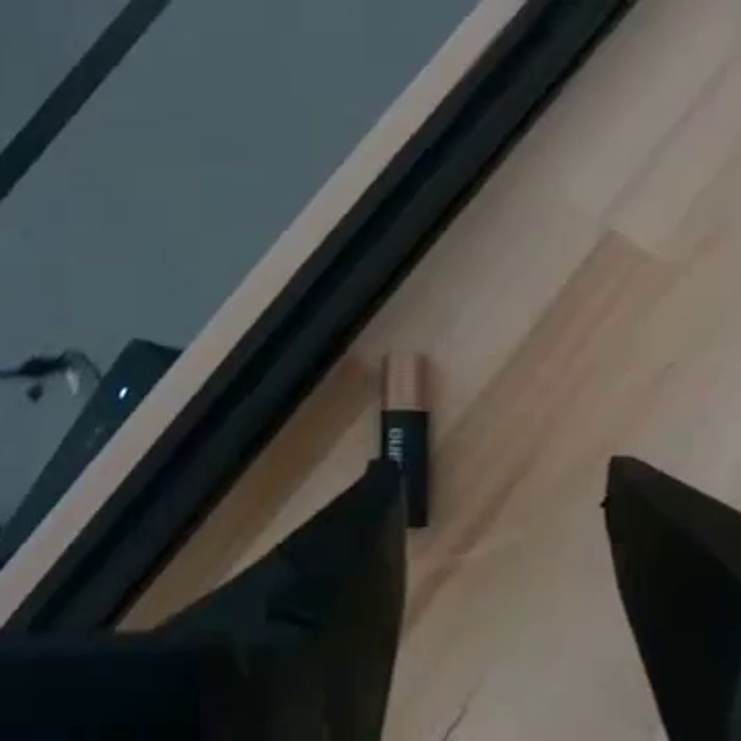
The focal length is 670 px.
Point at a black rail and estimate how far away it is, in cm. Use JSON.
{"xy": [287, 392], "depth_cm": 19.0}
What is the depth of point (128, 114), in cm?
123.1
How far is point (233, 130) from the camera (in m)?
1.193
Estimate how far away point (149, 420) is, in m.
0.190
